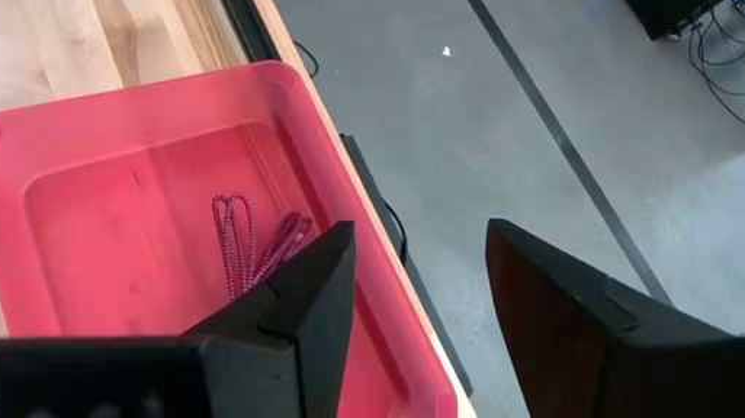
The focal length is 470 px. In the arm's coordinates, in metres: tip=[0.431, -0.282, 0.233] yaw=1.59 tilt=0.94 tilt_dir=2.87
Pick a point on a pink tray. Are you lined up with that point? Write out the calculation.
Pink tray: pixel (100, 170)
Spot straight below the gripper: (261, 360)
Error right in the picture: about -0.121 m
Error up in the picture: about 0.110 m
Picture right, in the arm's axes = (cos(yaw), sin(yaw)) = (cos(1.59), sin(1.59)) = (-0.019, 1.000)
Picture up, in the arm's axes = (-sin(yaw), cos(yaw)) = (-1.000, -0.019)
Move = error right * picture right + error up * picture up = -0.121 * (-0.019, 1.000) + 0.110 * (-1.000, -0.019) = (-0.108, -0.123) m
Target = tip + move = (0.431, -0.282) + (-0.108, -0.123) = (0.323, -0.405) m
Distance to move = sqrt((-0.108)^2 + (-0.123)^2) = 0.164 m
Lined up (within 0.02 m)? 0.164 >= 0.02, so no
